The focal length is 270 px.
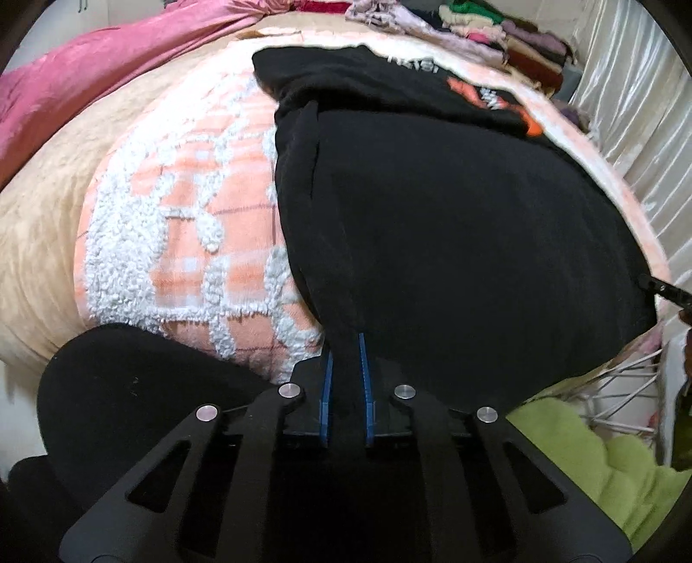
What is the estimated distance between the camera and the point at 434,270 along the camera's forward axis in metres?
0.127

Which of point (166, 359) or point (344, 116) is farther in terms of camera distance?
point (344, 116)

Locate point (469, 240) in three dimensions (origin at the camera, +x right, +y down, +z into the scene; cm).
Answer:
(7.0, -2.0, 13.7)

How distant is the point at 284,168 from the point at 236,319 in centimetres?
8.3

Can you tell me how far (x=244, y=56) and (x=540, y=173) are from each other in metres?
0.409

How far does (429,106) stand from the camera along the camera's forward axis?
193 mm

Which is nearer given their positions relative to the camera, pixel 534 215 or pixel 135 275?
pixel 135 275

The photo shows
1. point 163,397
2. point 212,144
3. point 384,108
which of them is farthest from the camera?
point 384,108

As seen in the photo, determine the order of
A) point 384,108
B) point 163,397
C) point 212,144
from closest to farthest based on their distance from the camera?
point 163,397 → point 212,144 → point 384,108

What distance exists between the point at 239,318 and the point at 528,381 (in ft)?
0.536

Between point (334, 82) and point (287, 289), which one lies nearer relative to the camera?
point (287, 289)

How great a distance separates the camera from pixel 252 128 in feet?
0.530

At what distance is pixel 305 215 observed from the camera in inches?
4.85

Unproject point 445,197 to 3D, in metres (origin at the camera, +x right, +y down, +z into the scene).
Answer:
(0.059, -0.046, 0.145)

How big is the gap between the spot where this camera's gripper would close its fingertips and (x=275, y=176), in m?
0.101

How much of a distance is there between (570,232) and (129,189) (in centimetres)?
33.7

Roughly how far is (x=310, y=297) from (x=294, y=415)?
6.0cm

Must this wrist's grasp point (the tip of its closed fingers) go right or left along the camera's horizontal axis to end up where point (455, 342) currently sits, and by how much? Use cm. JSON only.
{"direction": "right", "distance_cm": 5.3}

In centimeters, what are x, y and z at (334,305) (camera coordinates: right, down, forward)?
(-0.4, 1.2, 11.3)

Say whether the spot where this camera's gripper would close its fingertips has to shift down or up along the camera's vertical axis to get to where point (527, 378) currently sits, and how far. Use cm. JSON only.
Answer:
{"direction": "down", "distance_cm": 2.4}

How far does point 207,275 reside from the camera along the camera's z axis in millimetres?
125

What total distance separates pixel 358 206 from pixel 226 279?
0.252 feet

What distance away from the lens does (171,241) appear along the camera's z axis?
0.407 ft

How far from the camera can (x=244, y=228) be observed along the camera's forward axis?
0.435 ft

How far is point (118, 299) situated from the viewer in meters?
0.112

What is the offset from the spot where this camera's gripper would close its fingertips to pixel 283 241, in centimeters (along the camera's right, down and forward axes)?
(-3.1, -5.3, 0.2)

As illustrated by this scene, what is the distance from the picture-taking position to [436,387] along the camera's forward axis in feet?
0.367
